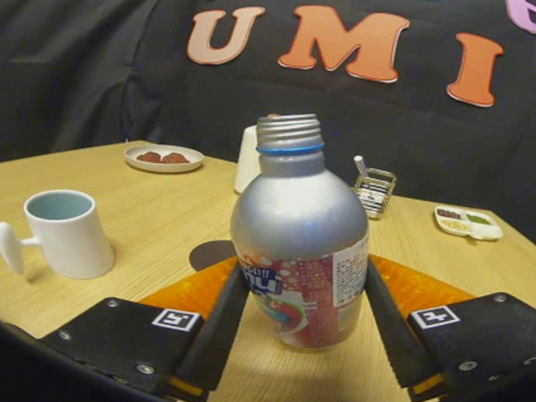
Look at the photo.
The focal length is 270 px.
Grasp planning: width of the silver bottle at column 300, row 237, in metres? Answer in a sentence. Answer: Side to side, the width of the silver bottle at column 300, row 237 is about 0.058 metres.
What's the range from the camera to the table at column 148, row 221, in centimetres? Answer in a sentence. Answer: Relative to the camera, the table at column 148, row 221 sits at a depth of 35.4 centimetres.
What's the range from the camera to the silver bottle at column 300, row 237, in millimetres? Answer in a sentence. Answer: In this image, the depth of the silver bottle at column 300, row 237 is roughly 100 millimetres.
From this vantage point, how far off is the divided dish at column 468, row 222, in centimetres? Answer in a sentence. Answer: The divided dish at column 468, row 222 has a depth from the camera of 53.8 centimetres.
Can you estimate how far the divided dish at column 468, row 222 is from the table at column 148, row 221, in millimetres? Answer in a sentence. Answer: Measured in 3D, the distance from the table at column 148, row 221 to the divided dish at column 468, row 222 is 650 millimetres.
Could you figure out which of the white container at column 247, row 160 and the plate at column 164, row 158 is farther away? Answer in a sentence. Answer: In this photo, of the white container at column 247, row 160 and the plate at column 164, row 158, the more distant one is the plate.
